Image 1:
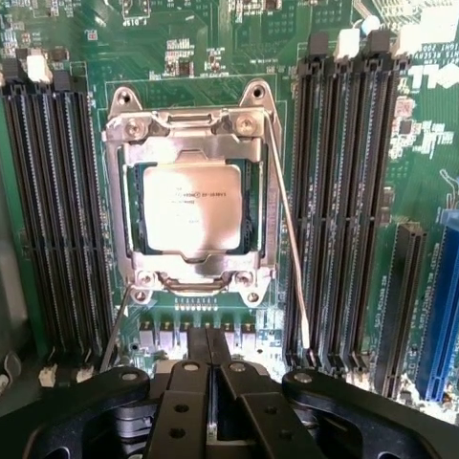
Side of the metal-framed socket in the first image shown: left.
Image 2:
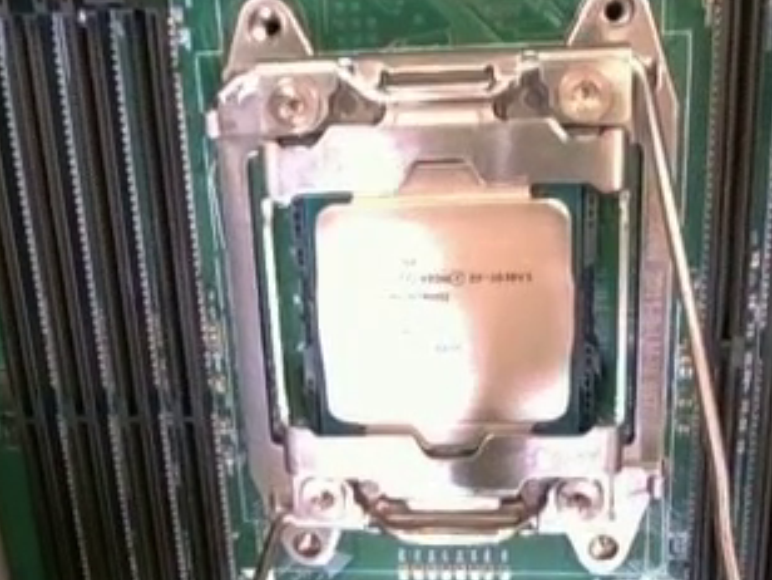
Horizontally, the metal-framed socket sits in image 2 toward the left.
